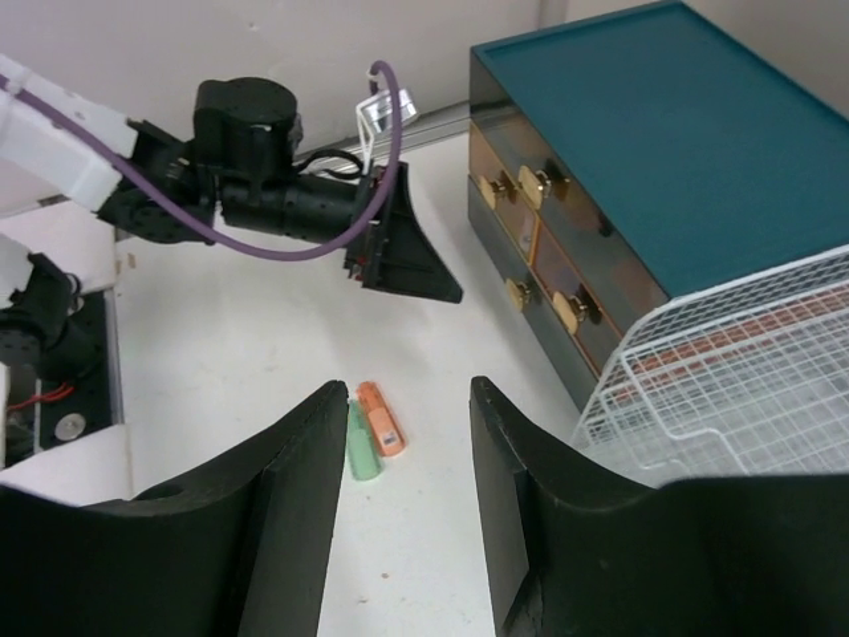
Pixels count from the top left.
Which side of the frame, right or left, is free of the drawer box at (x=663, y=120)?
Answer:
left
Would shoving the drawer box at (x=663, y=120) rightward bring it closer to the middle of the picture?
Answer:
no
